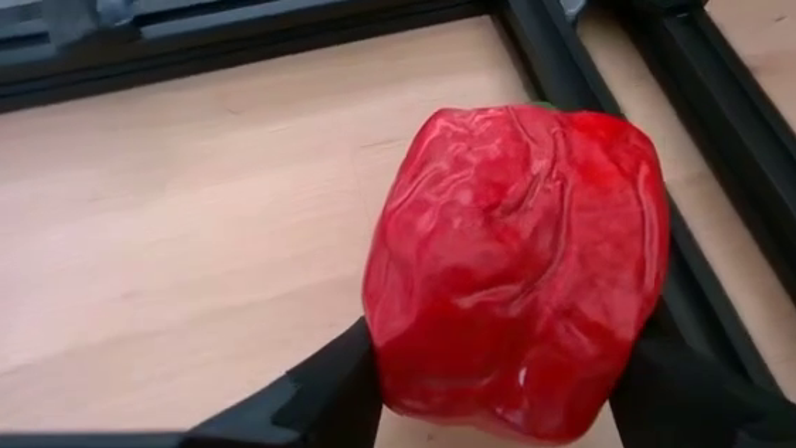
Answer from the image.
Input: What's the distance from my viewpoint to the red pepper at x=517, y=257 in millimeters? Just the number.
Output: 77
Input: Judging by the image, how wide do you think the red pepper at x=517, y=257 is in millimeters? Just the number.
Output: 53
